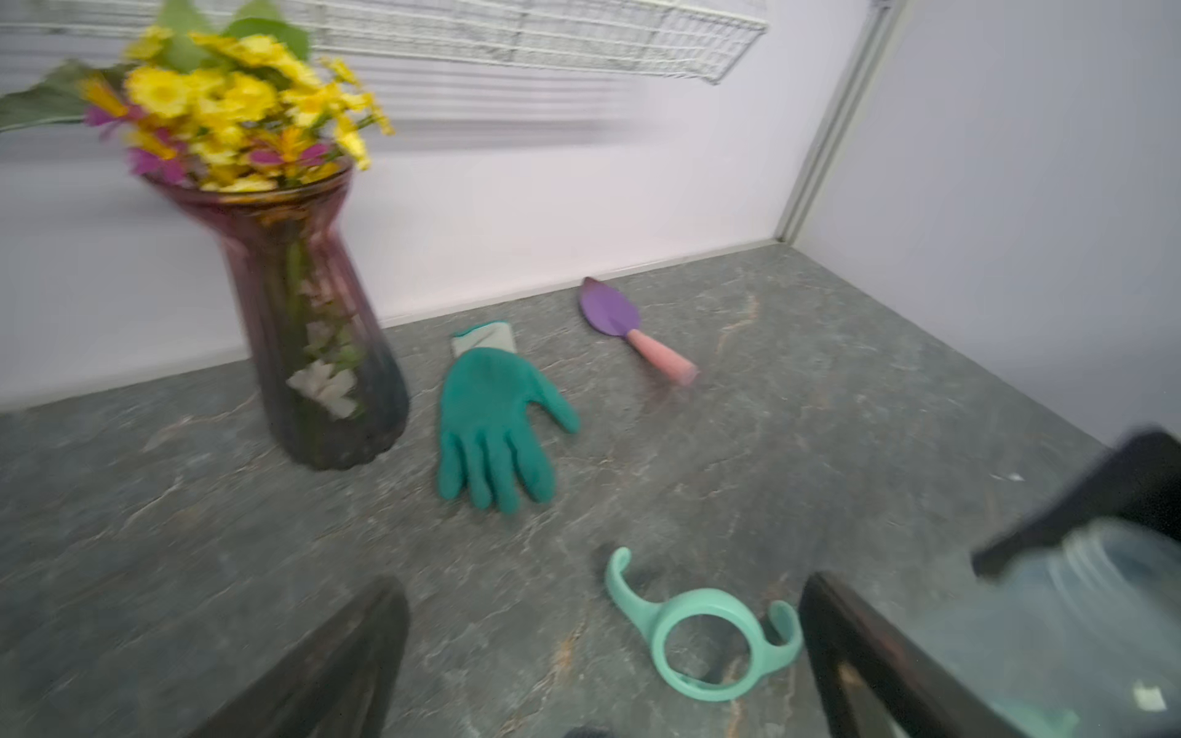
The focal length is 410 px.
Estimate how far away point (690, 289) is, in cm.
62.5
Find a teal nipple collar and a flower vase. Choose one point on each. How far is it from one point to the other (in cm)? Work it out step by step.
Teal nipple collar: at (649, 616), depth ≈ 26.0 cm
Flower vase: at (330, 377), depth ≈ 29.0 cm
Gap across the image ≈ 26.0 cm
Depth gap = 29.0 − 26.0 = 3.0 cm
Straight-line distance = √(gap across the image² + depth gap²) = √(26.0² + 3.0²) = 26.2 cm
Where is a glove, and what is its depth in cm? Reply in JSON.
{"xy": [494, 382], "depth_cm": 40.4}
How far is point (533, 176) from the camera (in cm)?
49.7
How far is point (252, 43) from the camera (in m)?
0.20
